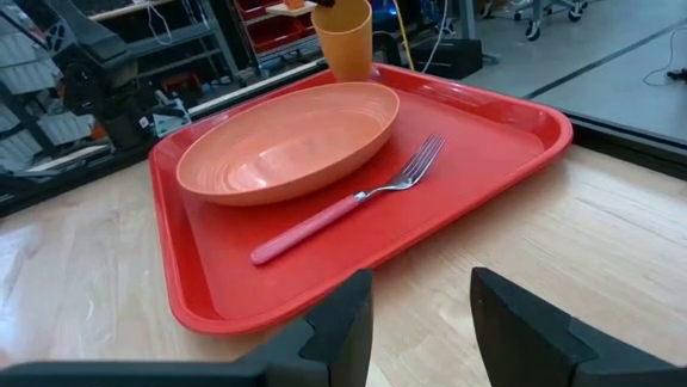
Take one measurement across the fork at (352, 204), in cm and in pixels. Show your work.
True span ≈ 18.8 cm
Edge pixels: (263, 263), (440, 148)
Apparent span = sqrt((440 - 263)^2 + (263 - 148)^2) = 211 px
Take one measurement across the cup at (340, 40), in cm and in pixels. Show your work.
True span ≈ 7.1 cm
Edge pixels: (320, 40), (371, 40)
Apparent span = 371 - 320 = 51 px
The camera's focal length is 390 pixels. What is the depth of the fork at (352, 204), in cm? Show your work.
Distance = focal length * true span / apparent span = 390 * 18.8 / 211 = 34.7 cm
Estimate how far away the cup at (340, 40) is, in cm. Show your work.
Distance = focal length * true span / apparent span = 390 * 7.1 / 51 = 54.3 cm
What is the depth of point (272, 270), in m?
0.29
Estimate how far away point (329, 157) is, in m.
0.41
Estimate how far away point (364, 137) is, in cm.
41.6
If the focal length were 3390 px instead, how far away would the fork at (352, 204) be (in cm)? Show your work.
Distance = focal length * true span / apparent span = 3390 * 18.8 / 211 = 302.0 cm
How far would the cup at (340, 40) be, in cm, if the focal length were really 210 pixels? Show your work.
Distance = focal length * true span / apparent span = 210 * 7.1 / 51 = 29.2 cm
